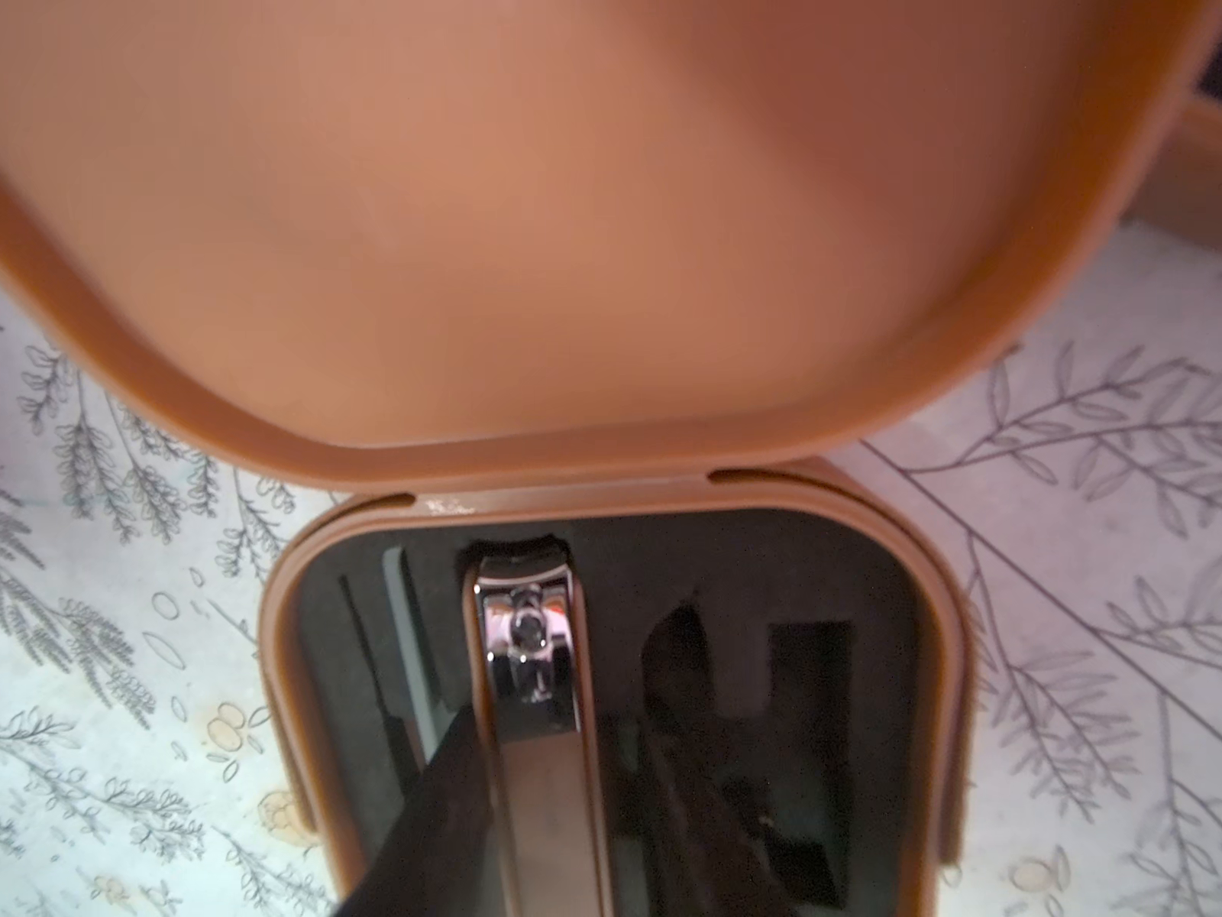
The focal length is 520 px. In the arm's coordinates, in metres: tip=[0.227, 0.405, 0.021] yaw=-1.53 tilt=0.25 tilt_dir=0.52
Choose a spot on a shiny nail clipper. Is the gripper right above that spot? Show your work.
Shiny nail clipper: pixel (528, 634)
Going straight down, the gripper lands at: (565, 746)
Error right in the picture ≈ -0.006 m
Error up in the picture ≈ 0.023 m
Picture right, in the arm's axes = (cos(yaw), sin(yaw)) = (cos(-1.53), sin(-1.53)) = (0.041, -0.999)
Picture up, in the arm's axes = (-sin(yaw), cos(yaw)) = (0.999, 0.041)
Move = error right × picture right + error up × picture up = -0.006 × (0.041, -0.999) + 0.023 × (0.999, 0.041) = (0.023, 0.007) m
Goal = tip + move = (0.227, 0.405) + (0.023, 0.007) = (0.250, 0.412) m
Distance to move = √(0.023² + 0.007²) = 0.024 m
Lined up (within 0.02 m)? 0.024 ≥ 0.02, so no
